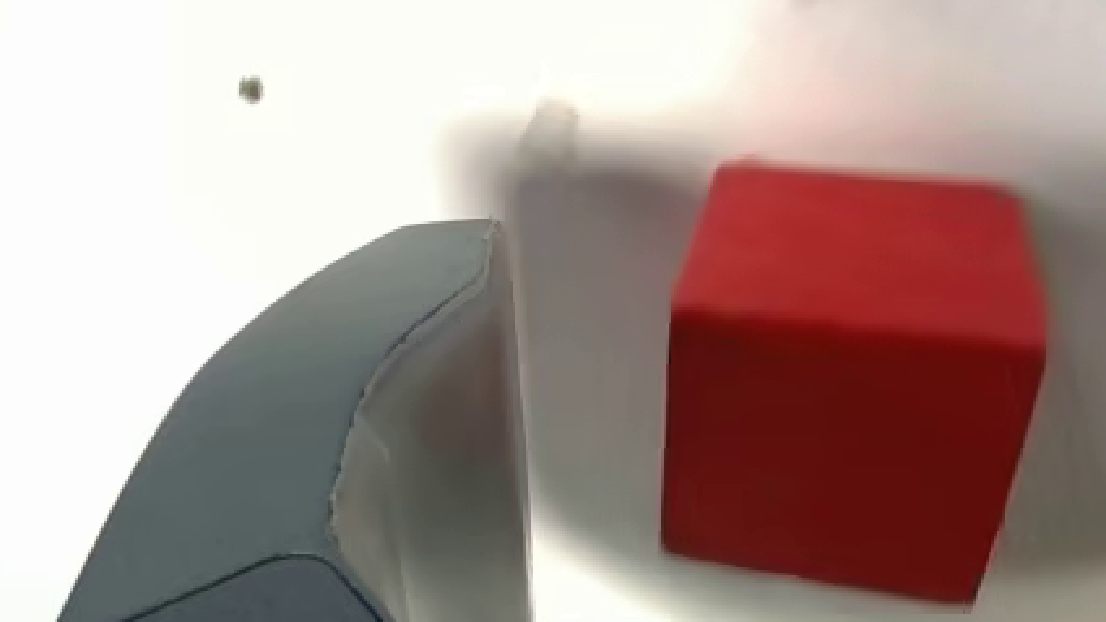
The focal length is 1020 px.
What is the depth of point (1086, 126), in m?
0.129
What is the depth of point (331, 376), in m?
0.091
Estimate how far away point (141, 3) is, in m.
0.162
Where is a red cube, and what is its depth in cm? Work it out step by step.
Pixel: (860, 337)
Edges: (671, 345), (1030, 404)
Size in pixels = sqrt((1030 - 671)**2 + (404 - 345)**2) = 364 px
Actual size ~ 3.8 cm
Distance from the camera = focal length * actual size / size in pixels = 1020 * 3.8 / 364 = 10.6 cm
